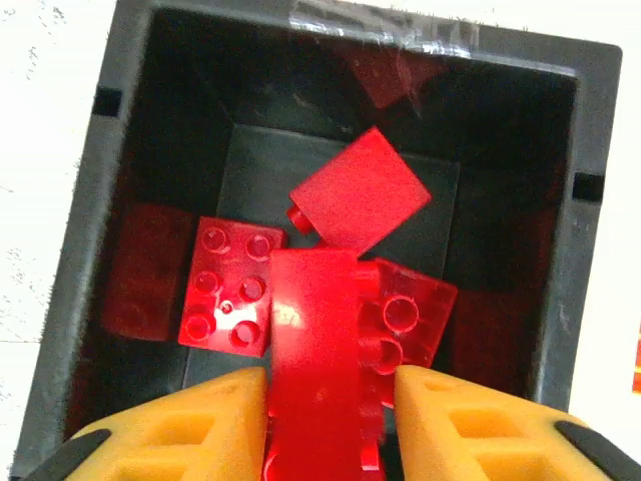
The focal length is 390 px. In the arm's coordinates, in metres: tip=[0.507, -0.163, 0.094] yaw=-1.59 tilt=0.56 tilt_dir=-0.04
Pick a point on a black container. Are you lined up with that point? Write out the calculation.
Black container: at (91, 221)
Where the gripper would land: (331, 383)
Gap right in the picture ≈ -0.055 m
Gap up in the picture ≈ 0.039 m
Picture right, in the arm's axes = (cos(yaw), sin(yaw)) = (cos(-1.59), sin(-1.59)) = (-0.019, -1.000)
Picture up, in the arm's axes = (-sin(yaw), cos(yaw)) = (1.000, -0.019)
Move = gap right * picture right + gap up * picture up = -0.055 * (-0.019, -1.000) + 0.039 * (1.000, -0.019) = (0.040, 0.054) m
Goal = tip + move = (0.507, -0.163) + (0.040, 0.054) = (0.547, -0.109) m
Distance to move = sqrt(0.040^2 + 0.054^2) = 0.067 m
Lined up (within 0.02 m)? 0.067 >= 0.02, so no
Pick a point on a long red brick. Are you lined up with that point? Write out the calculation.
Long red brick: at (315, 342)
Where the gripper would land: (331, 383)
Gap right in the picture ≈ -0.004 m
Gap up in the picture ≈ 0.011 m
Picture right, in the arm's axes = (cos(yaw), sin(yaw)) = (cos(-1.59), sin(-1.59)) = (-0.019, -1.000)
Picture up, in the arm's axes = (-sin(yaw), cos(yaw)) = (1.000, -0.019)
Move = gap right * picture right + gap up * picture up = -0.004 * (-0.019, -1.000) + 0.011 * (1.000, -0.019) = (0.011, 0.004) m
Goal = tip + move = (0.507, -0.163) + (0.011, 0.004) = (0.518, -0.159) m
Distance to move = sqrt(0.011^2 + 0.004^2) = 0.012 m
Lined up (within 0.02 m)? 0.012 < 0.02, so yes
